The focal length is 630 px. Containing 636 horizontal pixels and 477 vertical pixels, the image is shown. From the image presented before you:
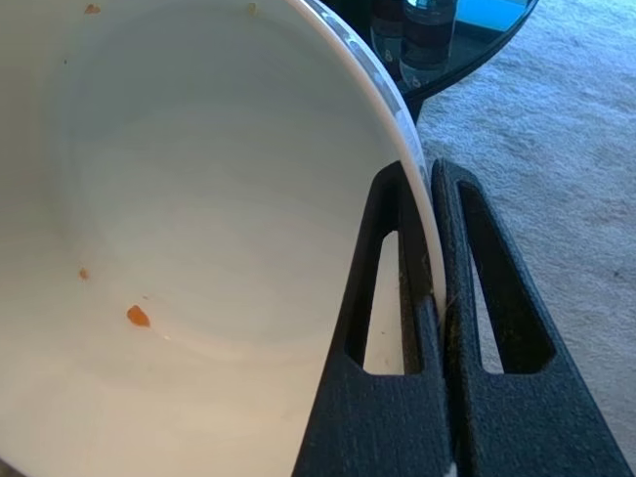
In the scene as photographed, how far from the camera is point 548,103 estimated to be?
46.81 inches

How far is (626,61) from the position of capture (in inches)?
49.76

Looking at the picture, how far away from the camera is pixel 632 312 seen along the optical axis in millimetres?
898

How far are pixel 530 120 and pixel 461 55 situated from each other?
23.90 inches

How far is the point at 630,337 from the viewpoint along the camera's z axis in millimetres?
874

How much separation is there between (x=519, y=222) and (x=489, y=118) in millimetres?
261

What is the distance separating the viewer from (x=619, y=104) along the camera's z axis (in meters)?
1.18

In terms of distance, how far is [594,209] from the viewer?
101.9 cm

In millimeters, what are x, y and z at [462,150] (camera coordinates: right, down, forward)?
(258, -158, 1094)

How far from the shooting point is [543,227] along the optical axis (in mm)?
998

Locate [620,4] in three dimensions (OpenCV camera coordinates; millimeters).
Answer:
(719, -555, 1396)

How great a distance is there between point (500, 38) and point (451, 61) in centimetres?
6.7

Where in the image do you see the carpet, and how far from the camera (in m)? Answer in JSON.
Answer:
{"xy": [608, 168], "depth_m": 1.075}

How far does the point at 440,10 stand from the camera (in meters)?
0.67

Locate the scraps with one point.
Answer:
[137,317]

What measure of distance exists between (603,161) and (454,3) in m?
0.56

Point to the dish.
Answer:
[72,199]
